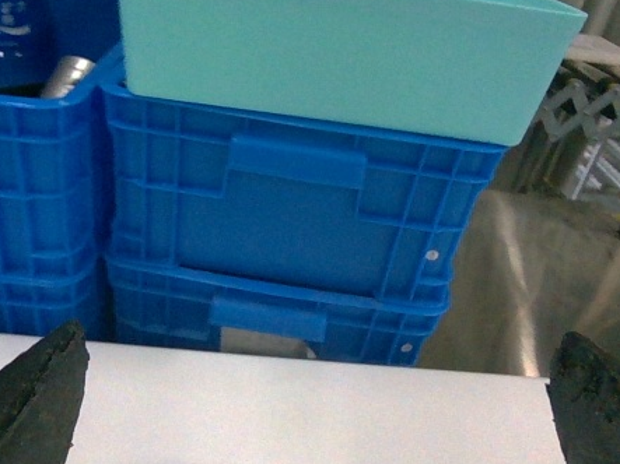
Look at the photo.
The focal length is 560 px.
[request] Is the spot at (x=9, y=446) at less than 6 inches from the camera? (yes/no)
[reply] yes
[request] Which one is deeper in the image, the spot at (x=24, y=44) or the spot at (x=213, y=228)?
[reply] the spot at (x=24, y=44)
[request] distance from camera to the spot at (x=314, y=200)? No need to be exact.
[reply] ~18 inches
